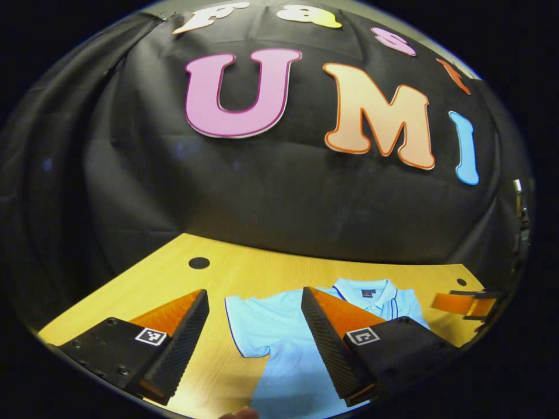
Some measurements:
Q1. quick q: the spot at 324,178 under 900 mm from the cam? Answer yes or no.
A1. yes

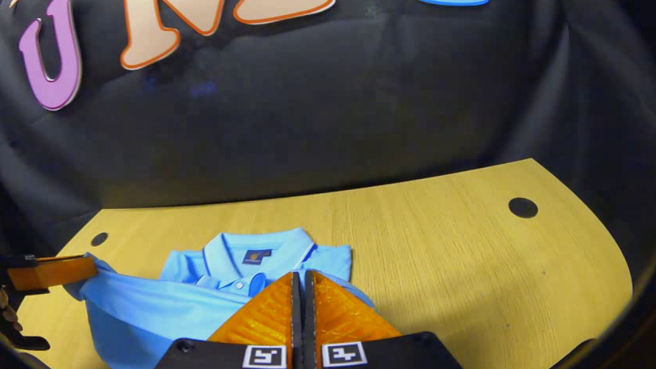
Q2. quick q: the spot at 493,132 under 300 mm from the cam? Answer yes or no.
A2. no

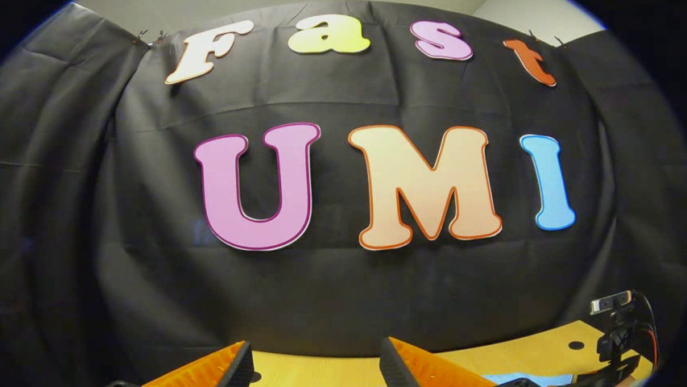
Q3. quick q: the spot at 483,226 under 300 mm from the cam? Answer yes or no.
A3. no

